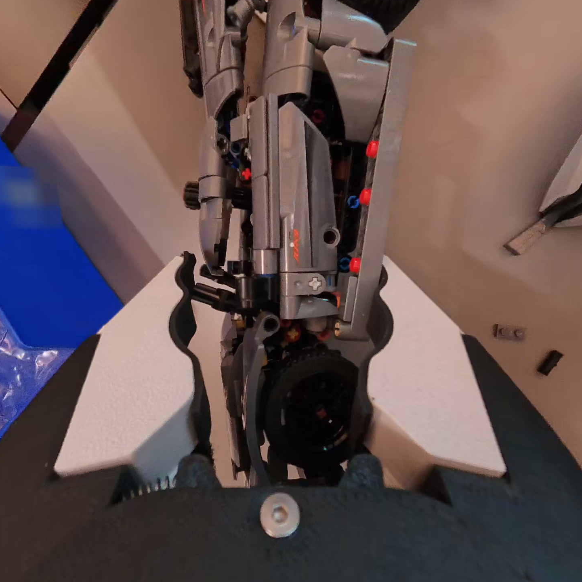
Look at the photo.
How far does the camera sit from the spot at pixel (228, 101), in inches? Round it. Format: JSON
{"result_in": 5}
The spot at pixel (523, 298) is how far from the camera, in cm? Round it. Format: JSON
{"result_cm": 20}
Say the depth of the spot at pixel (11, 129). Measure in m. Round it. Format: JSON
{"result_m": 0.28}
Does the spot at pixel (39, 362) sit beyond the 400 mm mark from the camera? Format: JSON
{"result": false}
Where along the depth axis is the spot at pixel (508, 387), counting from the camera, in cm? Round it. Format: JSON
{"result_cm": 8}
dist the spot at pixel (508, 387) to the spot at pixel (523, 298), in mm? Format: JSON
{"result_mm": 160}
